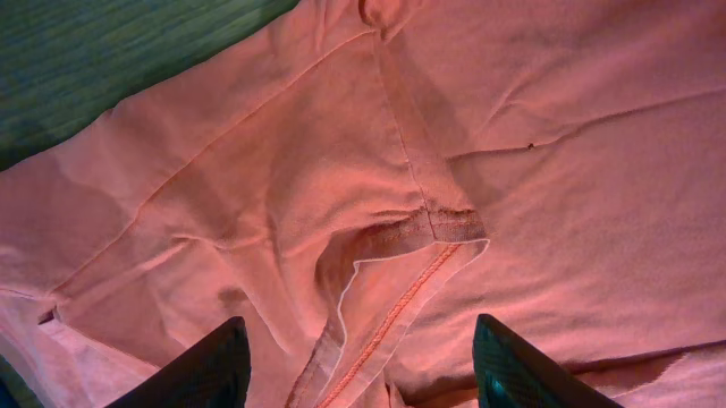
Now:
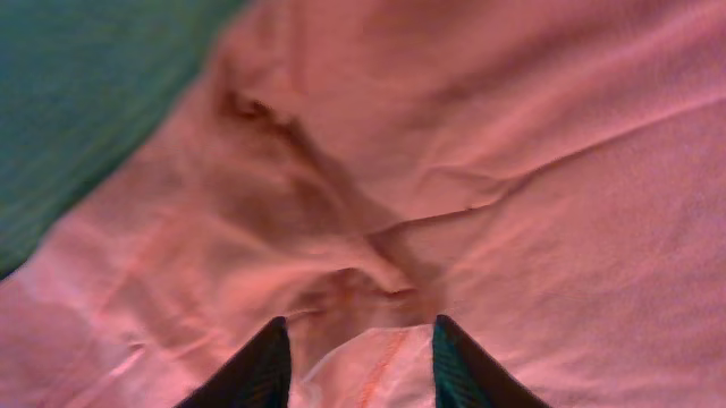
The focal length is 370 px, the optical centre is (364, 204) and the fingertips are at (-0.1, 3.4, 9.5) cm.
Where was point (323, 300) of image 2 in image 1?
[387, 211]
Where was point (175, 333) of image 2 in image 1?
[230, 227]
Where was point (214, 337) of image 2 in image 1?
[268, 237]
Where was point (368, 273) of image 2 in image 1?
[436, 191]
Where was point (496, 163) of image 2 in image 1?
[560, 109]
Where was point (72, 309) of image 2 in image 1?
[111, 198]
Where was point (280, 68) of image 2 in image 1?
out of view
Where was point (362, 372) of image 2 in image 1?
[401, 287]
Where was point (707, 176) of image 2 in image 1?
[709, 148]
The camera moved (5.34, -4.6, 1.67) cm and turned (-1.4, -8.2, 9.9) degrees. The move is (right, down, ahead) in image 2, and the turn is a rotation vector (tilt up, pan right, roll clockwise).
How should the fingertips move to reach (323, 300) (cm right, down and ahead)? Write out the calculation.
Match in image 1: (387, 211)
Lens distortion: small
With the camera's turn undone = (387, 211) rotated by (1.4, 8.2, -9.9) degrees = (441, 193)
Parallax in x = 441 - 323 = 118 px
Pixels from centre = 441 - 364 = 77 px
Depth = (focal length * move right - pixels from centre * move ahead) / parallax = (370 * 5.34 - 77 * 1.67) / 118 = (1975.8 - 128.59) / 118 = 1847.21 / 118 = 15.7 cm
Right of the camera = (x - centre x) * depth / focal length = (323 - 364) * 15.7 / 370 = -1.7 cm
Down from the camera = (y - centre y) * depth / focal length = (300 - 204) * 15.7 / 370 = 4.1 cm
Offset = (right, down, depth) - fingertips = (-1.7, 4.1, 15.7) - (-0.1, 3.4, 9.5) = (-1.6, 0.7, 6.2) cm
Is that point where the fingertips would close? no
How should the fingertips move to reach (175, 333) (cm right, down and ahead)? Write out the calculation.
Match in image 1: (230, 227)
Lens distortion: small
With the camera's turn undone = (230, 227) rotated by (1.4, 8.2, -9.9) degrees = (292, 235)
Parallax in x = 292 - 175 = 117 px
Pixels from centre = 292 - 364 = -72 px
Depth = (focal length * move right - pixels from centre * move ahead) / parallax = (370 * 5.34 - (-72) * 1.67) / 117 = (1975.8 - (-120.24)) / 117 = 2096.04 / 117 = 17.9 cm
Right of the camera = (x - centre x) * depth / focal length = (175 - 364) * 17.9 / 370 = -9.1 cm
Down from the camera = (y - centre y) * depth / focal length = (333 - 204) * 17.9 / 370 = 6.2 cm
Offset = (right, down, depth) - fingertips = (-9.1, 6.2, 17.9) - (-0.1, 3.4, 9.5) = (-9.0, 2.8, 8.4) cm
Is that point where the fingertips would close? no
